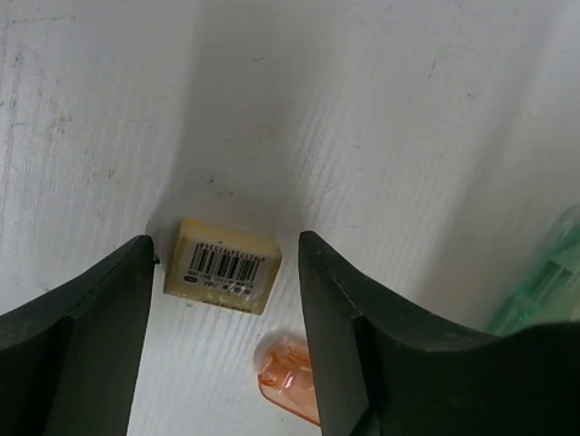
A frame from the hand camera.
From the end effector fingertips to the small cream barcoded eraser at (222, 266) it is 0.007 m.
